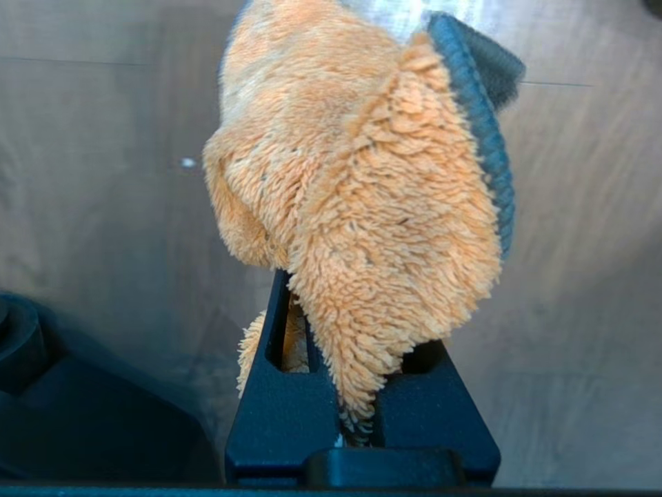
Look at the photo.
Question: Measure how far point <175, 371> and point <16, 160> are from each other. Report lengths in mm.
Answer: 278 mm

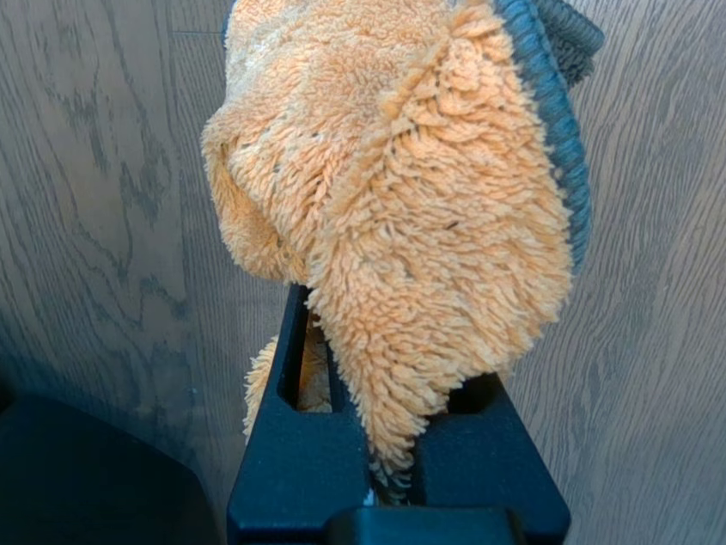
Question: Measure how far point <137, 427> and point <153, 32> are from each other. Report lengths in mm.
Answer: 355 mm

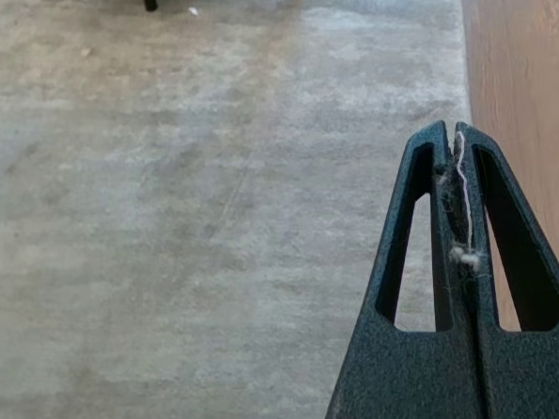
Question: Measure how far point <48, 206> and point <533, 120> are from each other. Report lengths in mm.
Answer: 960 mm

